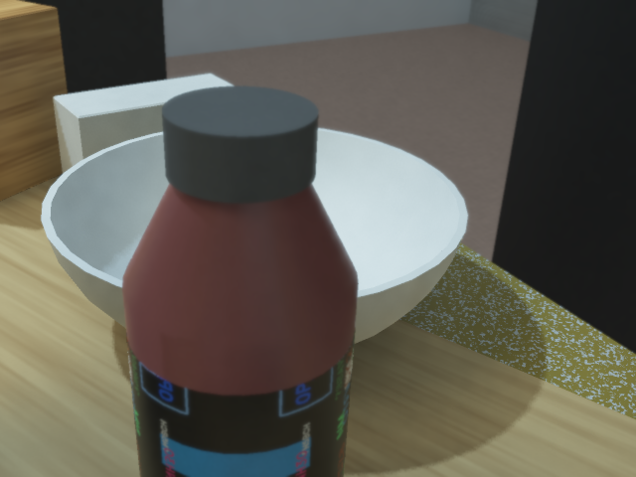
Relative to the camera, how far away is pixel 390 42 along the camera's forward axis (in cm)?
340.6

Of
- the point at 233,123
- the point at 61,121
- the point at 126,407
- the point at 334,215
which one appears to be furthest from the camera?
the point at 61,121

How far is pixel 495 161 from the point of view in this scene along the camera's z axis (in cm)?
217.1

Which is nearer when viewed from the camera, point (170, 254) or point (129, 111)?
point (170, 254)

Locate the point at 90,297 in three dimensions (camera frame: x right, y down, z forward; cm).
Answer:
(-7.4, 1.9, 24.1)

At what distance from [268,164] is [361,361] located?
153 millimetres

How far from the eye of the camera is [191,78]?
40.6 centimetres

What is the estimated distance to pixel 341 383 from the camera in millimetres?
160

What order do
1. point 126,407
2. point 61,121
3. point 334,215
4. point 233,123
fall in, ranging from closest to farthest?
1. point 233,123
2. point 126,407
3. point 334,215
4. point 61,121

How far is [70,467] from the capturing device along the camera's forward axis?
22.3cm

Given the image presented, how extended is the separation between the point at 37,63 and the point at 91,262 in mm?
145

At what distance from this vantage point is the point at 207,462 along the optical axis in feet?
0.51

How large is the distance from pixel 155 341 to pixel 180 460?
0.095 ft

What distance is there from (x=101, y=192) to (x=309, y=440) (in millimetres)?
185

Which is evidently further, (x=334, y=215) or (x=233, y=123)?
(x=334, y=215)

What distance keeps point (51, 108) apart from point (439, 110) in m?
2.27

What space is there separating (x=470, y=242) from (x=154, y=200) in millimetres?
1453

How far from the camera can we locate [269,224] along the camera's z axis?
0.459ft

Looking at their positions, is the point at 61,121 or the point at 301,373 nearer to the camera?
the point at 301,373

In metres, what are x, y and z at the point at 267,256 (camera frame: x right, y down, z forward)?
(-0.009, 0.003, 0.140)

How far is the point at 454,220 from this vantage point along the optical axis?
0.914ft

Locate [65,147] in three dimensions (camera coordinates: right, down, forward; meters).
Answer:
(-0.127, -0.046, 0.374)

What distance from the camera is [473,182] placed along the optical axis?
2029 mm
